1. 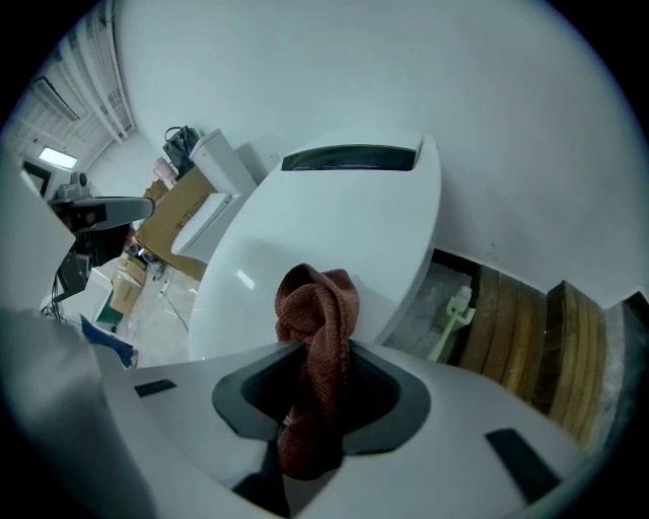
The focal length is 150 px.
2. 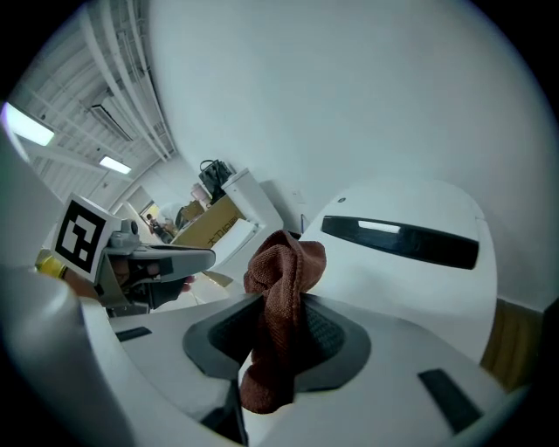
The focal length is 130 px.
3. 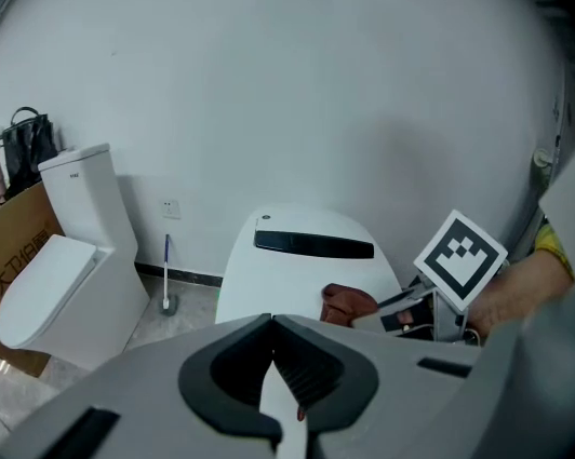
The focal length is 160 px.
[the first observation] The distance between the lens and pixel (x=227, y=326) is 20.1 cm.
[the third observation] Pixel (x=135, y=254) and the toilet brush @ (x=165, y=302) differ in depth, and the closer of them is pixel (x=135, y=254).
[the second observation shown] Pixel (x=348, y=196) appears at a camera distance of 31.0 cm.
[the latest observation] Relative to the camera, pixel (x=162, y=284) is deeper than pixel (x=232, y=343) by 63.9 cm.
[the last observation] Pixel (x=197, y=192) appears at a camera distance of 51.4 cm.
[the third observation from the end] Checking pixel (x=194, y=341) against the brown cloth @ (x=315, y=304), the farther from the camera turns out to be pixel (x=194, y=341).
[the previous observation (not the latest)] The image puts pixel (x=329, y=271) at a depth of 23.2 cm.
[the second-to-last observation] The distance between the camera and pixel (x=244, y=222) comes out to 89.0 cm.
